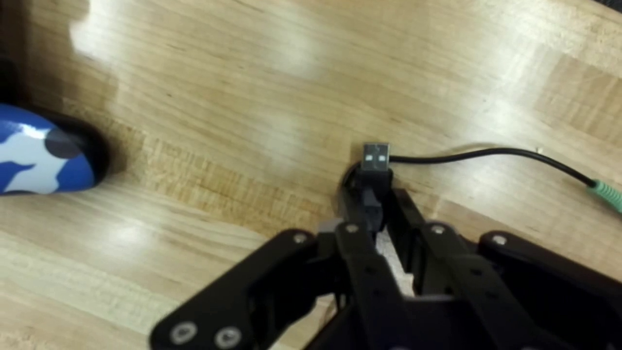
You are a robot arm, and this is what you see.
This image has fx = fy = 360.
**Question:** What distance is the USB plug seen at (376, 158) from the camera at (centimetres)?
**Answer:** 16.5

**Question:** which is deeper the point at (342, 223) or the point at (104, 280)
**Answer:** point at (104, 280)

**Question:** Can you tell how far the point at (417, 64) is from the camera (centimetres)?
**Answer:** 16.3

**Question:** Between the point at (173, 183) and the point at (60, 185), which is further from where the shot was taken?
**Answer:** point at (173, 183)

